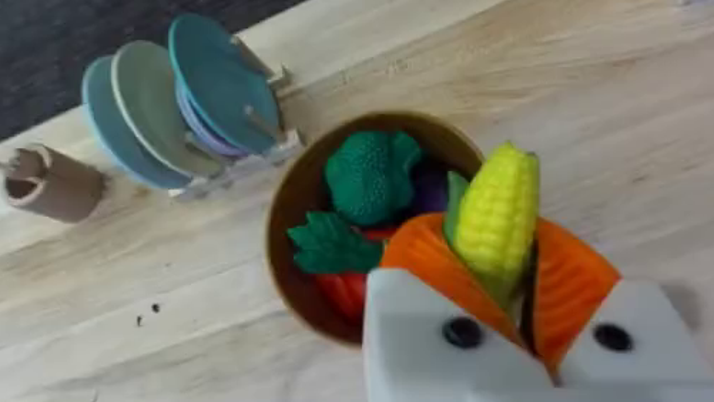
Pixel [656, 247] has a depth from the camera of 33 centimetres.
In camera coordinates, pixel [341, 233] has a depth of 29 centimetres.
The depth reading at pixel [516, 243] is 14 centimetres.
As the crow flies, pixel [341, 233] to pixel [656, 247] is 20 centimetres.
